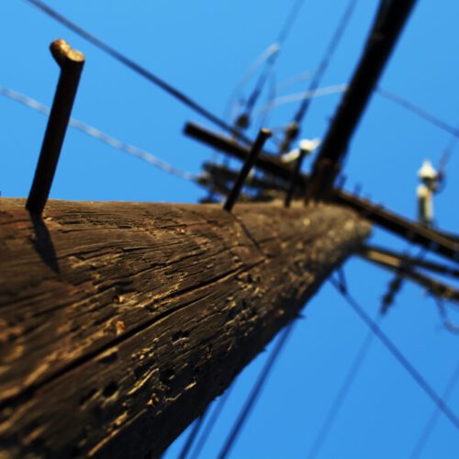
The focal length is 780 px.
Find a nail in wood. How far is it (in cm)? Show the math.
Pixel: (55, 123)
Edge pixels: (37, 213), (68, 44)
Size in pixels = sqrt((68 - 37)^2 + (213 - 44)^2) = 172 px
True size ≈ 13.9 cm
Distance from the camera = focal length * true size / size in pixels = 780 * 13.9 / 172 = 63.0 cm
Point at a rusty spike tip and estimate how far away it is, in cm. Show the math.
Pixel: (65, 52)
Edge pixels: (50, 45), (83, 62)
Size in pixels = sqrt((83 - 50)^2 + (62 - 45)^2) = 37 px
True size ≈ 2.9 cm
Distance from the camera = focal length * true size / size in pixels = 780 * 2.9 / 37 = 61.1 cm
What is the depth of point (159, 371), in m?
0.691
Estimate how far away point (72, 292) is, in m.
0.625
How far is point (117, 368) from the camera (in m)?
0.633
